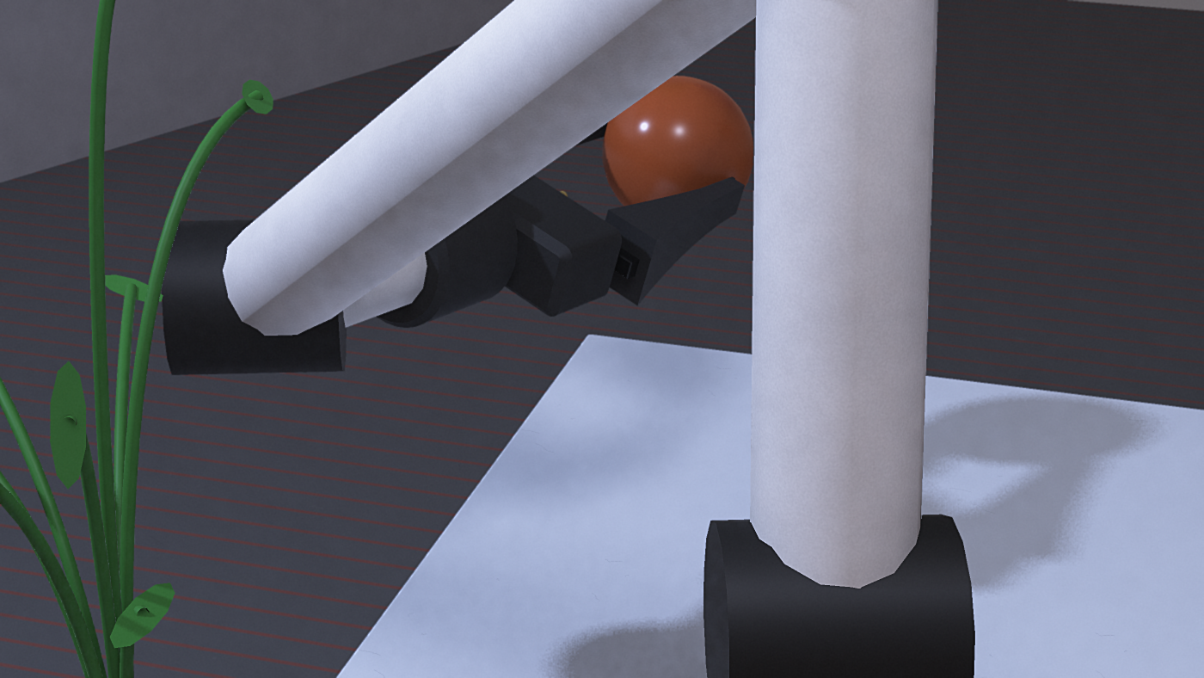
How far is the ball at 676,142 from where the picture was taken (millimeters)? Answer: about 993 millimeters
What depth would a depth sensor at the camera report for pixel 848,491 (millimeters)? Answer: about 564 millimeters
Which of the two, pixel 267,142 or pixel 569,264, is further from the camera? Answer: pixel 267,142
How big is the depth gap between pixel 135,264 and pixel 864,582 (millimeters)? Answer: about 2628 millimeters
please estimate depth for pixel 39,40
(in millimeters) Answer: about 3502 millimeters
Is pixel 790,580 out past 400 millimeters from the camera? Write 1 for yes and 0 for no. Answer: 1
